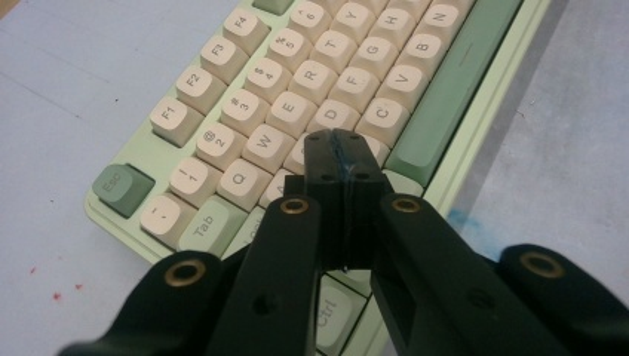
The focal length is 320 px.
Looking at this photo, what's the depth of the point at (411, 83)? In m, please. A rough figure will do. about 0.13 meters
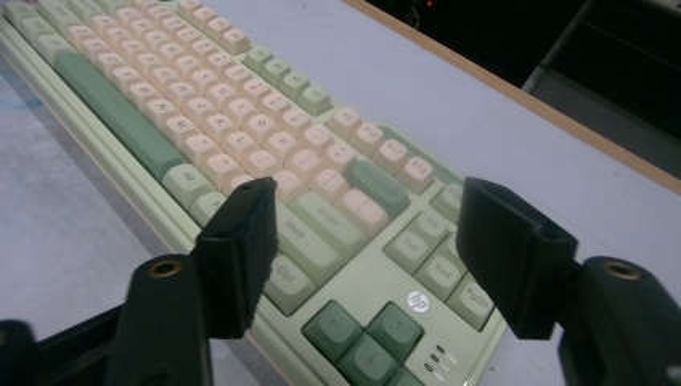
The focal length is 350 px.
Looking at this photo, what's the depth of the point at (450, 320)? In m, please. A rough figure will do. about 0.16 meters
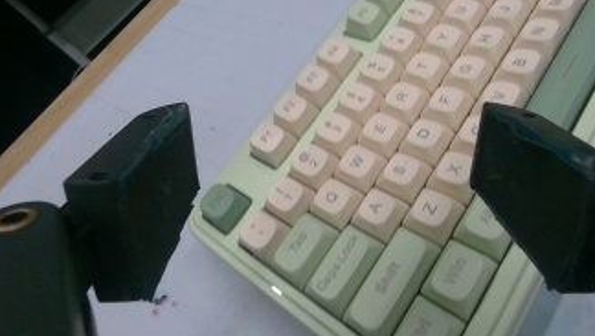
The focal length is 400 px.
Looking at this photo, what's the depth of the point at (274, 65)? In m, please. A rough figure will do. about 0.28 meters
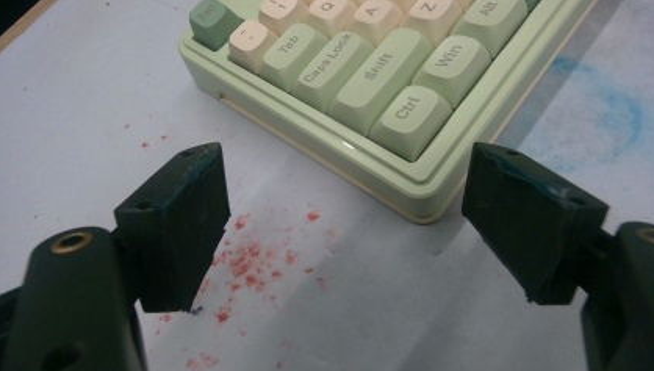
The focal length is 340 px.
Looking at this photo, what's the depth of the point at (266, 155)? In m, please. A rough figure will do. about 0.15 meters
